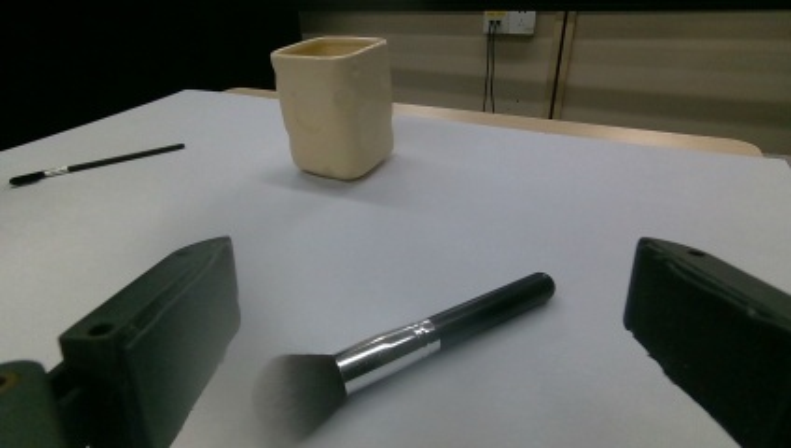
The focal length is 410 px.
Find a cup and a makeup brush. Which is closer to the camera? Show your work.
Cup: pixel (331, 70), depth ≈ 30.7 cm
Makeup brush: pixel (306, 387), depth ≈ 16.9 cm
Comparison: 16.9 < 30.7
Closer to the camera: makeup brush
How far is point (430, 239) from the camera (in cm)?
28.9
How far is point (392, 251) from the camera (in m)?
0.281
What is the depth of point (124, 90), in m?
0.967
